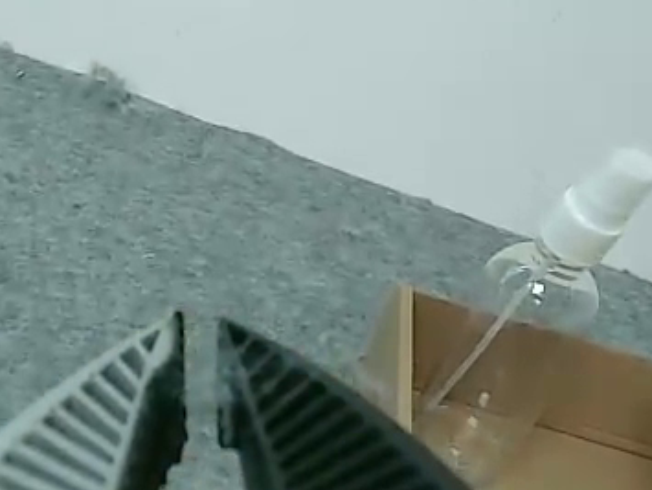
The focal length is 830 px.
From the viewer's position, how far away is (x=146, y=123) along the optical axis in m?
0.50

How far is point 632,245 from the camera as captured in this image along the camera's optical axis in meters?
0.51

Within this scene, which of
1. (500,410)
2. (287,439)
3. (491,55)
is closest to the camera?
(287,439)

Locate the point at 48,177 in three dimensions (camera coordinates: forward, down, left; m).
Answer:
(0.433, -0.036, 0.148)

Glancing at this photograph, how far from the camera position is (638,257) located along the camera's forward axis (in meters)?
0.52

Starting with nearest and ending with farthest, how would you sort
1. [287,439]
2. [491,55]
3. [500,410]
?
[287,439] < [500,410] < [491,55]

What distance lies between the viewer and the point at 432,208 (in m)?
0.52

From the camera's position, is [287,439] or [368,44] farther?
[368,44]

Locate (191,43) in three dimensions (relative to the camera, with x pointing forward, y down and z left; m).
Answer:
(0.515, -0.127, 0.085)

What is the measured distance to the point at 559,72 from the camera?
0.46 metres

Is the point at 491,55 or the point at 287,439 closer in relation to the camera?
the point at 287,439

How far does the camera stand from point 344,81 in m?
0.50

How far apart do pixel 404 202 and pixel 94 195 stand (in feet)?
0.61

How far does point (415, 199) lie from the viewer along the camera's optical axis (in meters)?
0.52

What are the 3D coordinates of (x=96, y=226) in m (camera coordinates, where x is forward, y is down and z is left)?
(0.417, -0.009, 0.117)

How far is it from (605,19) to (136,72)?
289 mm

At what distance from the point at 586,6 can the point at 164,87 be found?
26.4cm

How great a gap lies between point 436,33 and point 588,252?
217 mm

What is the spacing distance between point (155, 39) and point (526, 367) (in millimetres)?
323

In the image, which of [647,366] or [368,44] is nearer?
[647,366]

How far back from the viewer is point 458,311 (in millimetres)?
337

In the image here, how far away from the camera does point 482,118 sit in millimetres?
488

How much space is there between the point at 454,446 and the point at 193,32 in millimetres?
307
